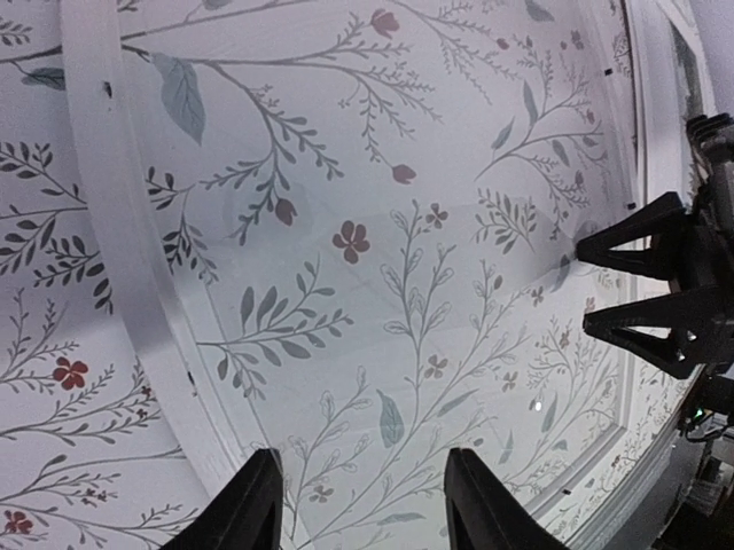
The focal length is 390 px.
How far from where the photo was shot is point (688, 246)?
18.6 centimetres

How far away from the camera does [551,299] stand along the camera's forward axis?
23.0 cm

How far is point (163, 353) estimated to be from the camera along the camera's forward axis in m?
0.12

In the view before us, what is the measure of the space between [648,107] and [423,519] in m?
0.40

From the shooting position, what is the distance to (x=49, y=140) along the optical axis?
105mm

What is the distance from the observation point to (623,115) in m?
0.26

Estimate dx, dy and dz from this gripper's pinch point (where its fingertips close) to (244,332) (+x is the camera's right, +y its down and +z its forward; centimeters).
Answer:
(-4.7, -2.7, 5.4)

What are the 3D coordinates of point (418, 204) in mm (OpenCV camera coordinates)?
(25, -30, 177)

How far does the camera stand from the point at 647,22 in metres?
0.29

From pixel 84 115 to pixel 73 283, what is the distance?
0.06m

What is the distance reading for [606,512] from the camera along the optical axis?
0.35 meters

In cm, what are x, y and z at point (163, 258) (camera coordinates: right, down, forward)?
(-7.3, -0.4, 13.0)

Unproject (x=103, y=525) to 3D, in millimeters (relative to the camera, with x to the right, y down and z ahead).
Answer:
(-117, 116, 123)

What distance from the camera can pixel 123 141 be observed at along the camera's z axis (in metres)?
0.11

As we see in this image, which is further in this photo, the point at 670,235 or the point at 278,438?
the point at 670,235

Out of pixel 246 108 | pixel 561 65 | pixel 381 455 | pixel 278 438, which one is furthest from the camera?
pixel 561 65

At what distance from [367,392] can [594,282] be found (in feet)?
0.63

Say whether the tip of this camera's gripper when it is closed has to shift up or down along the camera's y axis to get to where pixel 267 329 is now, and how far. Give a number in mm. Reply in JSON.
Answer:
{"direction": "up", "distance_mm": 28}

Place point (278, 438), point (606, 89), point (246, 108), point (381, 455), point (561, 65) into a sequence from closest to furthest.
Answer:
point (246, 108), point (278, 438), point (381, 455), point (561, 65), point (606, 89)

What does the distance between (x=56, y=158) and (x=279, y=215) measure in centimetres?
9.1

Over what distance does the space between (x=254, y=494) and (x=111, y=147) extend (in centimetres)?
11.3

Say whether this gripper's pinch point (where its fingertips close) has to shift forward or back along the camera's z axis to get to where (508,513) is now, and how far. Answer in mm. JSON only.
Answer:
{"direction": "back", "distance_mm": 33}

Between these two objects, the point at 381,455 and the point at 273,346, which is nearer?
the point at 273,346

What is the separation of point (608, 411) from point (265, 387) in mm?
314

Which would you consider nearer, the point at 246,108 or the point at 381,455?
the point at 246,108

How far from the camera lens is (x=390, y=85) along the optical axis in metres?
0.16

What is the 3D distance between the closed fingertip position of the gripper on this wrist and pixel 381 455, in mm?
100
